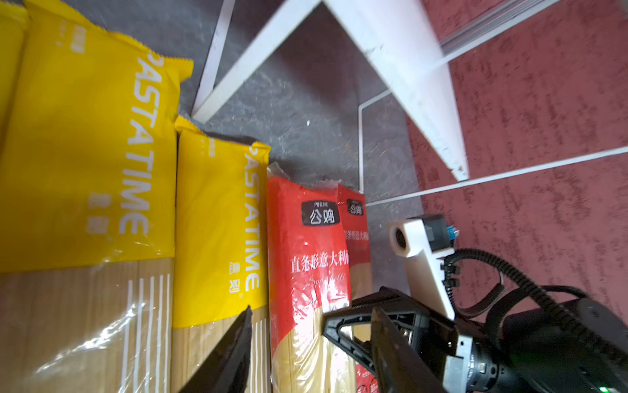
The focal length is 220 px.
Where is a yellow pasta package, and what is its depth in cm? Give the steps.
Position in the image: (88, 161)
Endpoints: (81, 265), (104, 30)
Span in pixels = √((104 - 81)² + (265 - 30)²) = 236 px
Real span ≈ 14.2 cm
Depth = focal length × real span / span in pixels = 220 × 14.2 / 236 = 13.2 cm
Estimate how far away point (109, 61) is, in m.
0.144
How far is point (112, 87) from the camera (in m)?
0.141
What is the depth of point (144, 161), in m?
0.148
